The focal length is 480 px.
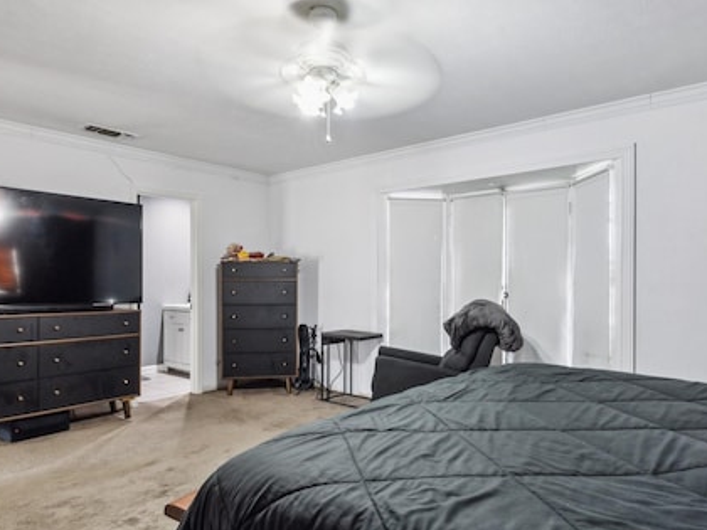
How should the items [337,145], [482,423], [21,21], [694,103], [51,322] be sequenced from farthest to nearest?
[337,145]
[51,322]
[694,103]
[21,21]
[482,423]

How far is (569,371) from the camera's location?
2063 millimetres

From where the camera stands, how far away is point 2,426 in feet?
12.0

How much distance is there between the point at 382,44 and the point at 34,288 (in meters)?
3.21

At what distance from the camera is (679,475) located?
101cm

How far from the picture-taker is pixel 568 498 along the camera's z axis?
904 mm

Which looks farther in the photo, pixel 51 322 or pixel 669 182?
pixel 51 322

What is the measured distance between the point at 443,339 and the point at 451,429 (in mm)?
3382

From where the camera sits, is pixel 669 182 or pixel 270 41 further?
pixel 669 182

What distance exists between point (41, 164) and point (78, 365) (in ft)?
5.59

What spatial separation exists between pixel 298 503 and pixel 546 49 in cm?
255

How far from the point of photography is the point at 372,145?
450 cm

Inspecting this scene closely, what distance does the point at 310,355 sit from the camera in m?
5.26

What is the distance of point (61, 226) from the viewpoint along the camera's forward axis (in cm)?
398

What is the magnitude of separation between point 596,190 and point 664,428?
273 cm

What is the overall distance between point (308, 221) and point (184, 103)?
7.29 feet

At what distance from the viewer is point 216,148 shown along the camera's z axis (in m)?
4.67

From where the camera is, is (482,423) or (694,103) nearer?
(482,423)

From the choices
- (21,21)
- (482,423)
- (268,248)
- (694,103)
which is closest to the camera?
(482,423)

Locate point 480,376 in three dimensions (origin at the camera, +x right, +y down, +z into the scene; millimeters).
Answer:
(557, 485, 2042)

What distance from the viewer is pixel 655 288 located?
311cm

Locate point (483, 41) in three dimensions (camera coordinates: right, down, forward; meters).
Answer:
(0.68, -1.16, 2.48)

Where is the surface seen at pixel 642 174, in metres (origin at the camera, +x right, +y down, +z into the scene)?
(1.99, -0.62, 3.20)
